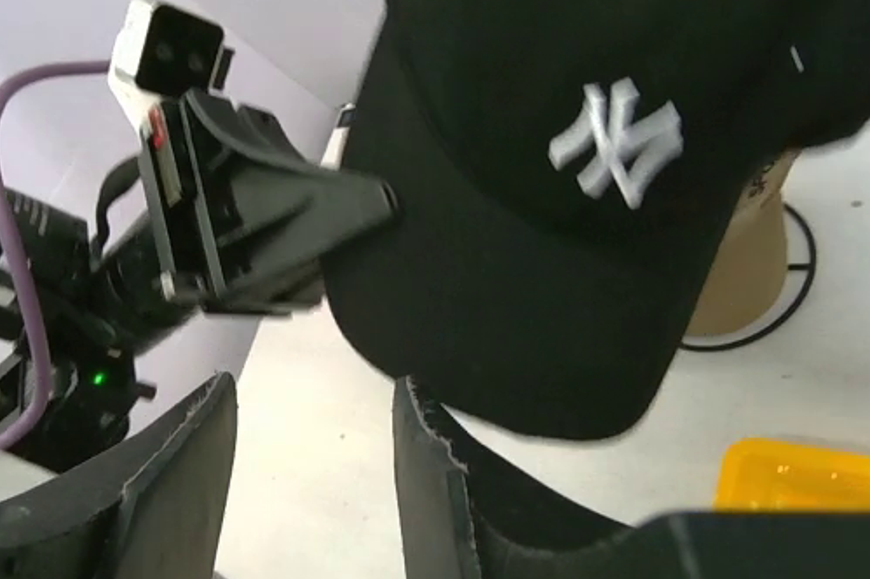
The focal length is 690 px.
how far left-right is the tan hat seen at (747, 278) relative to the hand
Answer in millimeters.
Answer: Right by 293 mm.
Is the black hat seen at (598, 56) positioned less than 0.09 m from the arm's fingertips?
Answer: No.
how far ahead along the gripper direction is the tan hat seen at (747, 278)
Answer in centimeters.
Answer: 24.5 cm.
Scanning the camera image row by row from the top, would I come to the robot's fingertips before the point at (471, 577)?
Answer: Yes.
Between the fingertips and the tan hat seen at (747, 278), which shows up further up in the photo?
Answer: The tan hat seen at (747, 278).
